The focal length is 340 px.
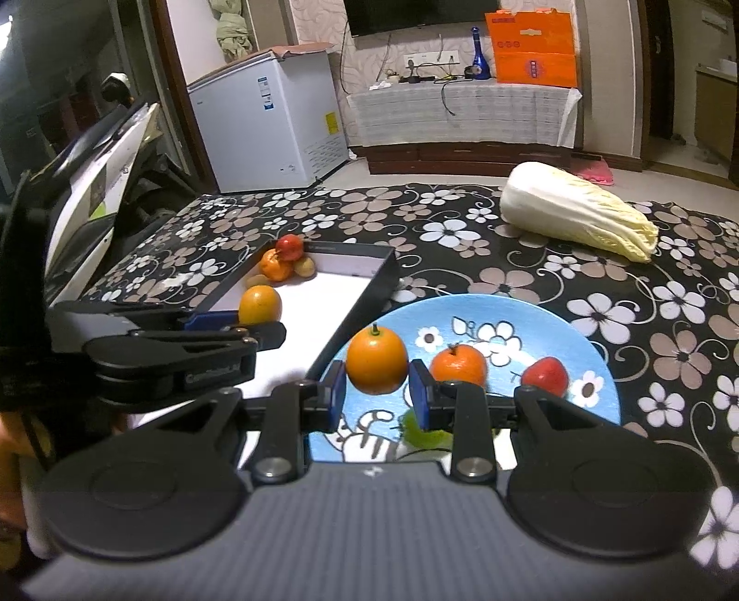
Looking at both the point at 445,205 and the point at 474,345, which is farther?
the point at 445,205

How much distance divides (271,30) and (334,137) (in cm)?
100.1

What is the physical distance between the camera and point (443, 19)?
1533 mm

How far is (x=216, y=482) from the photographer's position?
4.7 centimetres

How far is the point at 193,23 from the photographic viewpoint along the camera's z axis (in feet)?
5.362

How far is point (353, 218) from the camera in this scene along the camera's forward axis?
0.519 metres

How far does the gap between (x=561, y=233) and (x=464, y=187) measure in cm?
21.8

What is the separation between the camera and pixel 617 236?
0.312 m

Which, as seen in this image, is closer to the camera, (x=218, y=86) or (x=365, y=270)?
(x=365, y=270)

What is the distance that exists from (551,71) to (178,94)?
2238mm

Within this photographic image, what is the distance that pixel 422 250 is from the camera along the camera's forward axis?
0.410 meters

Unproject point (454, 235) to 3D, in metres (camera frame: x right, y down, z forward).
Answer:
(0.101, -0.063, 0.427)

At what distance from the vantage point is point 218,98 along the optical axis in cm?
175.7

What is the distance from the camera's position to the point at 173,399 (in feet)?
0.380

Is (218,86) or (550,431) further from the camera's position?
(218,86)

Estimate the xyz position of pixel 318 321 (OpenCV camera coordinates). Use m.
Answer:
(-0.057, 0.037, 0.339)

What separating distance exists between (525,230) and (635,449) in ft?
1.310

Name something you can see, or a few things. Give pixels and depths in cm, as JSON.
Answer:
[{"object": "tangerine", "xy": [458, 365], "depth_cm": 21.9}, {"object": "blue plate", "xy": [596, 365], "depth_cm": 19.9}, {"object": "small red fruit", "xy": [545, 376], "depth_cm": 20.1}]
